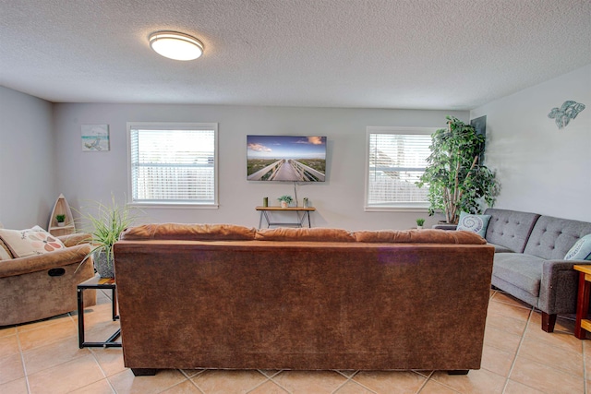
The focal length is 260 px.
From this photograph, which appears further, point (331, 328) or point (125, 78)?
point (125, 78)

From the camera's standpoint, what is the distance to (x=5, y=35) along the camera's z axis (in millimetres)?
2193

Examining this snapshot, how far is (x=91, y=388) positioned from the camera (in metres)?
1.50

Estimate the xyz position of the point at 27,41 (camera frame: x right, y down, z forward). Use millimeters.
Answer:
(-2324, -1352, 2285)

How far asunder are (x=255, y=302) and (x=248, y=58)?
2.28 m

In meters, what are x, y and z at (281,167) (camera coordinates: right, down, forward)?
(-0.24, -0.49, 4.33)

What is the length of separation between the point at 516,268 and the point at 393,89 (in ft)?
7.93

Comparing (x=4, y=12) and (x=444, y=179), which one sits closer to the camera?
(x=4, y=12)

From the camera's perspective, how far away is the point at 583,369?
171cm

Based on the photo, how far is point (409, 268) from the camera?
146 cm

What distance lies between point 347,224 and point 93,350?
141 inches

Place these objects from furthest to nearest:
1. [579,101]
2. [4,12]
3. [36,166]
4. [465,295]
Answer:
[36,166] → [579,101] → [4,12] → [465,295]

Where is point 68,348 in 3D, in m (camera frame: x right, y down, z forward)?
(-1.60, 1.07, 1.86)

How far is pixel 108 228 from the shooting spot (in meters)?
1.94

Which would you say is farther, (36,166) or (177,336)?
(36,166)

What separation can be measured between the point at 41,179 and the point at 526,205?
6900 mm

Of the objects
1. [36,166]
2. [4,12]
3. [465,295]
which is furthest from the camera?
[36,166]

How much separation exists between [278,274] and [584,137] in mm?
3426

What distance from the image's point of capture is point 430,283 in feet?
4.82

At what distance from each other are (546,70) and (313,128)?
286cm

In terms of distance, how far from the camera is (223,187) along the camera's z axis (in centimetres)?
444

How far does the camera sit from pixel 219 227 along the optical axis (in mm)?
1548

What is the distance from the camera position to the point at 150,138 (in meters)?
4.39
